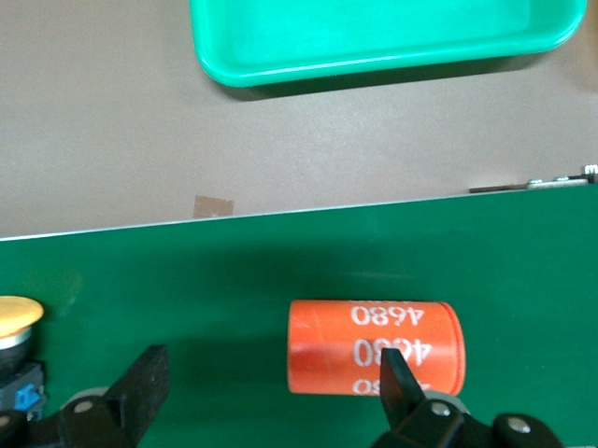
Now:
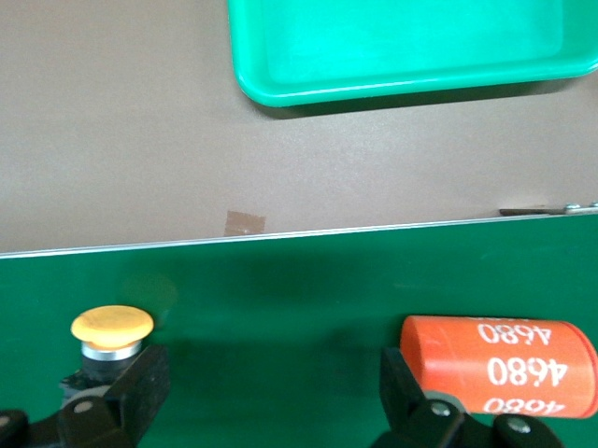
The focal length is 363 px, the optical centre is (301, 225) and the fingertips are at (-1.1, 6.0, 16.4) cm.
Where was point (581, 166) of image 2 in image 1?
[550, 144]
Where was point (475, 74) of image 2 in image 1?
[440, 50]
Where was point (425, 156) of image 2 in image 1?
[394, 136]
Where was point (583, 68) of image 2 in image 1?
[549, 43]
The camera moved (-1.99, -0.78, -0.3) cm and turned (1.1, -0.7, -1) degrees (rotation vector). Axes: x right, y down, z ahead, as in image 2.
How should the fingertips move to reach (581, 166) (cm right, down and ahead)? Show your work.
Same point in image 1: (550, 144)
Lens distortion: small
With the camera's turn undone = (550, 144) rotated by (-1.1, 0.7, 1) degrees = (557, 155)
Disparity in x = 557 - 581 = -24 px
Pixels from centre = 557 - 301 = 256 px
Depth = (focal length * move right - pixels from centre * move ahead) / disparity = (363 * (-1.99) - 256 * (-0.3)) / (-24) = (-722.37 - (-76.8)) / (-24) = -645.57 / (-24) = 26.9 cm
Right of the camera ≈ 21.1 cm
Down from the camera ≈ -4.4 cm
From the fingertips = (right, down, depth) - fingertips = (21.1, -4.4, 26.9) - (-1.1, 6.0, 16.4) = (22.2, -10.4, 10.5) cm
Between the fingers? no
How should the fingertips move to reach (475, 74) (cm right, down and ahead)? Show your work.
Same point in image 1: (440, 50)
Lens distortion: small
With the camera's turn undone = (440, 50) rotated by (-1.1, 0.7, 1) degrees = (447, 60)
Disparity in x = 447 - 475 = -28 px
Pixels from centre = 447 - 301 = 146 px
Depth = (focal length * move right - pixels from centre * move ahead) / disparity = (363 * (-1.99) - 146 * (-0.3)) / (-28) = (-722.37 - (-43.8)) / (-28) = -678.57 / (-28) = 24.2 cm
Right of the camera ≈ 11.7 cm
Down from the camera ≈ -10.2 cm
From the fingertips = (right, down, depth) - fingertips = (11.7, -10.2, 24.2) - (-1.1, 6.0, 16.4) = (12.8, -16.2, 7.8) cm
Between the fingers? no
